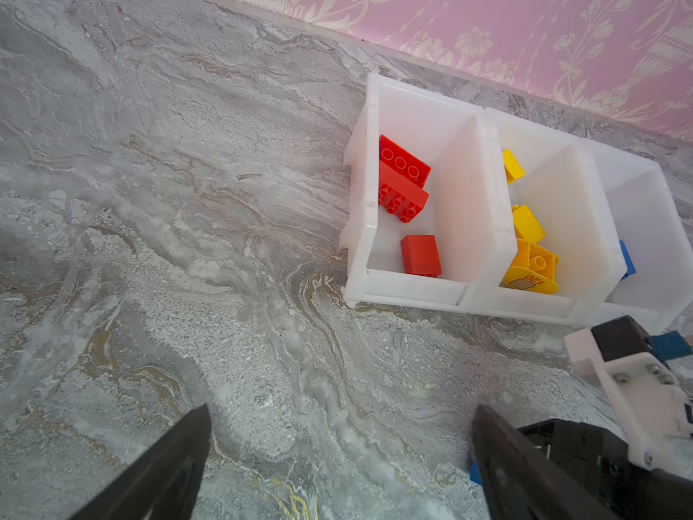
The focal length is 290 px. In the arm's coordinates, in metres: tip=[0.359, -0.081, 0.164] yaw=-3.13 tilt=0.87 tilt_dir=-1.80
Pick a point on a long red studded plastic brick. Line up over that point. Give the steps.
Long red studded plastic brick: at (403, 197)
Where the gripper would land: (285, 396)
Offset right in the image: about 0.100 m
Offset up in the image: about 0.165 m
Image right, in the arm's axes = (cos(yaw), sin(yaw)) = (cos(-3.13), sin(-3.13)) = (-1.000, -0.012)
Image up, in the arm's axes = (-sin(yaw), cos(yaw)) = (0.012, -1.000)
Move = offset right * image right + offset up * image up = 0.100 * (-1.000, -0.012) + 0.165 * (0.012, -1.000) = (-0.098, -0.166) m
Target = tip + move = (0.359, -0.081) + (-0.098, -0.166) = (0.261, -0.247) m
Distance to move = sqrt((-0.098)^2 + (-0.166)^2) = 0.193 m
Already lined up (within 0.02 m)? 0.193 >= 0.02, so no
